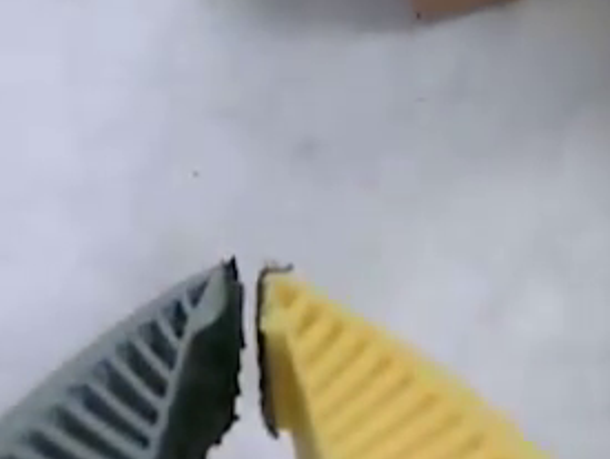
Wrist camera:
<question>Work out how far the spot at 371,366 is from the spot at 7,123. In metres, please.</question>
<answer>0.162</answer>
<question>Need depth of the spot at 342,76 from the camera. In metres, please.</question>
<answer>0.233</answer>
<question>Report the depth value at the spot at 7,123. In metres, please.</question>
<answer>0.248</answer>
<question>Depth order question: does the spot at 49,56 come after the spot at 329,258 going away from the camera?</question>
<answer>Yes</answer>
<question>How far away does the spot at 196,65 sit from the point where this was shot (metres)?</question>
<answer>0.243</answer>
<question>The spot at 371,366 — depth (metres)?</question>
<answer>0.114</answer>
